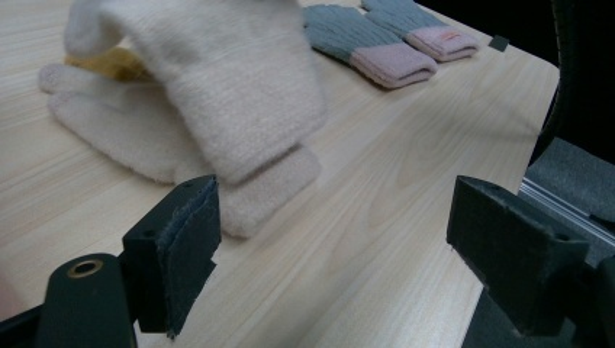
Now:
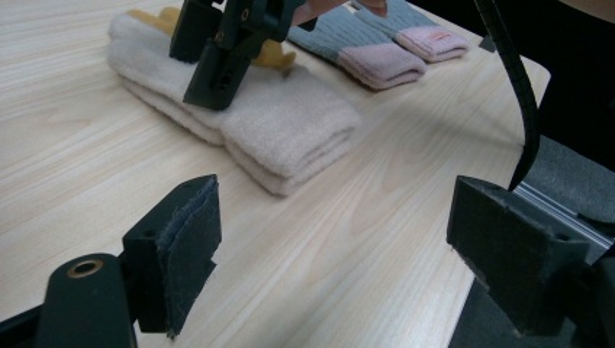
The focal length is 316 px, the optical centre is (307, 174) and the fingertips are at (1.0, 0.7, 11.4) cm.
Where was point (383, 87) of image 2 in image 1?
[396, 86]
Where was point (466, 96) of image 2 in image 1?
[477, 94]
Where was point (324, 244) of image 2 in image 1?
[343, 236]
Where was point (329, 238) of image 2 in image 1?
[348, 230]
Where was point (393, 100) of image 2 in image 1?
[406, 99]
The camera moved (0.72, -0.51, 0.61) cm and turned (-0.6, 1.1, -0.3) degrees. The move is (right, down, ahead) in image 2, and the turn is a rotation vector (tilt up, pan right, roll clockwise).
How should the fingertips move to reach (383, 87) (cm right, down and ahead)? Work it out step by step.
Match in image 1: (396, 86)
Lens distortion: small
Corrected for the turn = (396, 86) rotated by (0.6, -1.1, 0.3) degrees = (390, 83)
Disparity in x = 390 - 383 = 7 px, too small to triangulate
Estimated depth: about 27.5 cm
Right of the camera = (x - centre x) * depth / focal length = (383 - 307) * 27.5 / 316 = 6.6 cm
Down from the camera = (y - centre y) * depth / focal length = (87 - 174) * 27.5 / 316 = -7.6 cm
From the fingertips = (right, down, depth) - fingertips = (6.6, -7.6, 27.5) - (1.0, 0.7, 11.4) = (5.6, -8.3, 16.1) cm
If I closed now, would that point be between the fingertips? no
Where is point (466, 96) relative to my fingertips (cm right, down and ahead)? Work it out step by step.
Match in image 1: (477, 94)
Lens distortion: small
Corrected for the turn = (477, 94) rotated by (0.6, -1.1, 0.3) degrees = (470, 92)
Disparity in x = 470 - 466 = 4 px, too small to triangulate
Estimated depth: about 31.0 cm
Right of the camera = (x - centre x) * depth / focal length = (466 - 307) * 31.0 / 316 = 15.6 cm
Down from the camera = (y - centre y) * depth / focal length = (96 - 174) * 31.0 / 316 = -7.7 cm
From the fingertips = (right, down, depth) - fingertips = (15.6, -7.7, 31.0) - (1.0, 0.7, 11.4) = (14.6, -8.4, 19.6) cm
If I closed now, would that point be between the fingertips? no
